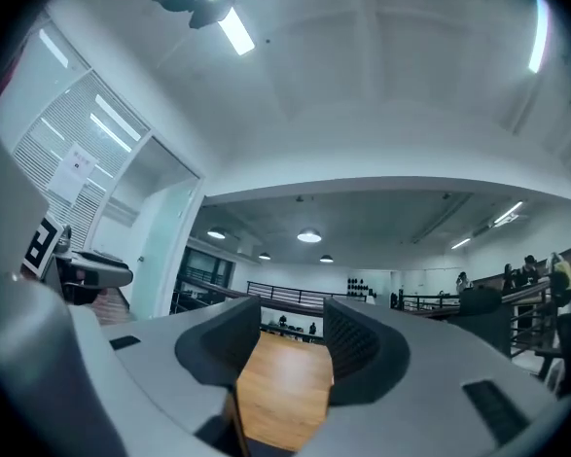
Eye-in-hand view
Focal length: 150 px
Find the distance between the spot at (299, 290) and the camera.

about 7.24 m

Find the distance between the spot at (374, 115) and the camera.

about 1.61 m

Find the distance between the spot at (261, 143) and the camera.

about 2.25 m

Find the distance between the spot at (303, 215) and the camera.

about 4.86 m

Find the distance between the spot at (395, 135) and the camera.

about 1.38 m

